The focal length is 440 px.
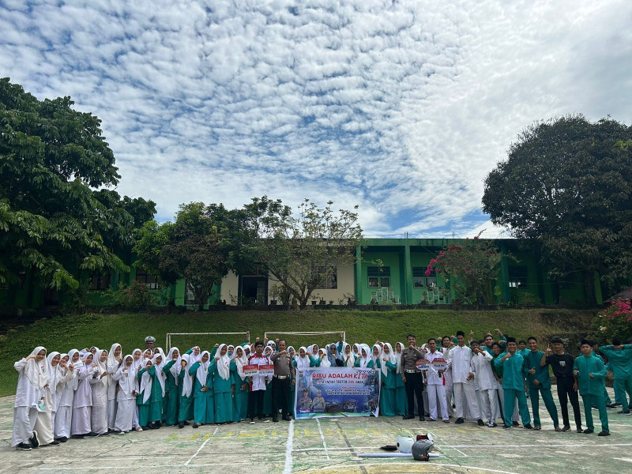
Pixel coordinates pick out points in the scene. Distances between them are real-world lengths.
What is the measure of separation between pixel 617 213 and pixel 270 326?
16163mm

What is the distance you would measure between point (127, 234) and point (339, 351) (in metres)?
16.5

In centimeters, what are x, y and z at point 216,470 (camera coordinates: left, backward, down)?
(131, -579, 305)

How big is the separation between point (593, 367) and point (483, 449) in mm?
2791

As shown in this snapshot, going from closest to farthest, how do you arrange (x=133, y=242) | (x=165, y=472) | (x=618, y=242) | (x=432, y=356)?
(x=165, y=472) < (x=432, y=356) < (x=618, y=242) < (x=133, y=242)

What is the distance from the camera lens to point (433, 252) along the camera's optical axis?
2531 cm

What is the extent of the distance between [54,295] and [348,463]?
2232 centimetres

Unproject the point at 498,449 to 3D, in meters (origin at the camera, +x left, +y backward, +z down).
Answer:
(-2.75, -6.66, 3.19)

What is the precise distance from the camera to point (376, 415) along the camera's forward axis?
372 inches

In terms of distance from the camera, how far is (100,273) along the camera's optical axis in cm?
2114

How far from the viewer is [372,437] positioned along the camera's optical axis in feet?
24.5

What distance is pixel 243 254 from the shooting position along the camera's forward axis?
752 inches

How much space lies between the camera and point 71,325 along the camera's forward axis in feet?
63.0

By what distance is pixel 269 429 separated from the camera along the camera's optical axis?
8430 millimetres

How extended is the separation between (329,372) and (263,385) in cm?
143

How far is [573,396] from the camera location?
780cm

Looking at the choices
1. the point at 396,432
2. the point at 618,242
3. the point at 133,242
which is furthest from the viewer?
the point at 133,242

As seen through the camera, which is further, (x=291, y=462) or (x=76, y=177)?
(x=76, y=177)

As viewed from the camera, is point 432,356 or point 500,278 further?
point 500,278

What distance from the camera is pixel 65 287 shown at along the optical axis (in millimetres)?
19812

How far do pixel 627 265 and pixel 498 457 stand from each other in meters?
15.9

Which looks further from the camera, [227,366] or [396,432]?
[227,366]

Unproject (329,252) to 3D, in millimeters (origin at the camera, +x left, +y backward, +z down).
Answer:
(-642, -20562, 715)
